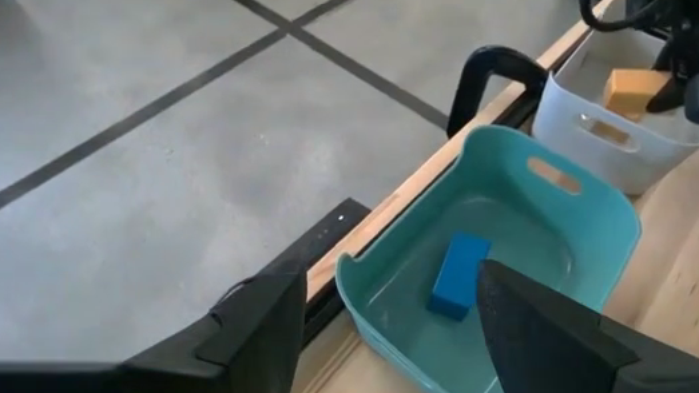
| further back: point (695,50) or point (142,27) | point (142,27) |
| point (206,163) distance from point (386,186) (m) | 0.63 |
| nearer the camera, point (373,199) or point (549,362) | point (549,362) |
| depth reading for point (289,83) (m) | 1.74 |
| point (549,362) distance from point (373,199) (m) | 1.36 |
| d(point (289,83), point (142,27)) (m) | 0.78 |
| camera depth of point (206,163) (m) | 1.51 |
